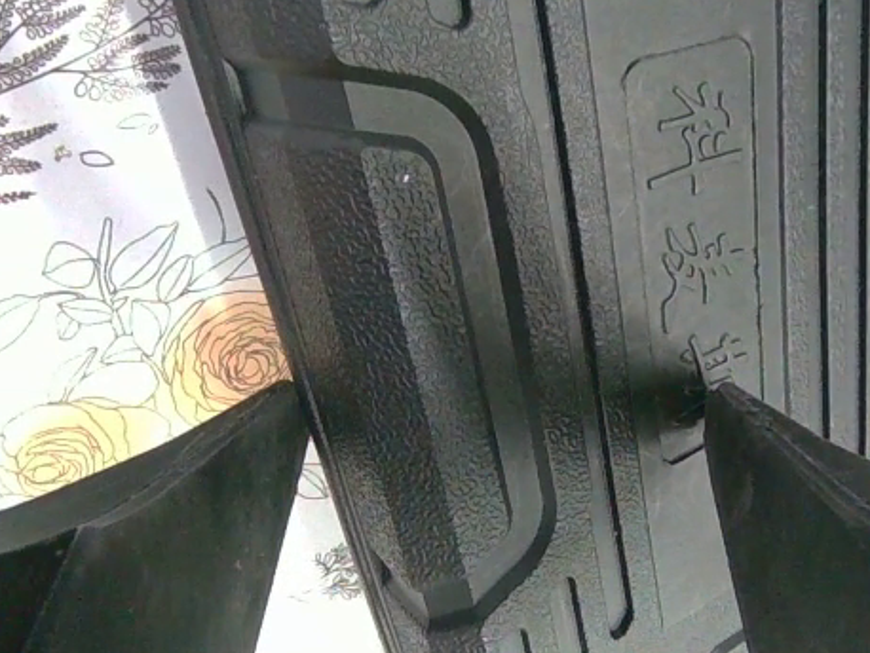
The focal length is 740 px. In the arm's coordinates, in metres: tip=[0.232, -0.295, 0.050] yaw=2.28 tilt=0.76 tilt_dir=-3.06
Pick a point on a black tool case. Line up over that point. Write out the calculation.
Black tool case: at (563, 105)
Where the gripper would land: (500, 397)
Gap right in the image ≈ -0.002 m
Gap up in the image ≈ 0.057 m
Image right, in the arm's axes = (cos(yaw), sin(yaw)) = (cos(2.28), sin(2.28)) = (-0.651, 0.759)
Image up, in the arm's axes = (-sin(yaw), cos(yaw)) = (-0.759, -0.651)
Move = gap right × image right + gap up × image up = -0.002 × (-0.651, 0.759) + 0.057 × (-0.759, -0.651) = (-0.042, -0.039) m
New position = tip + move = (0.232, -0.295) + (-0.042, -0.039) = (0.190, -0.334) m
Distance to move = √((-0.042)² + (-0.039)²) = 0.057 m
Already lined up (within 0.02 m)? 0.057 ≥ 0.02, so no
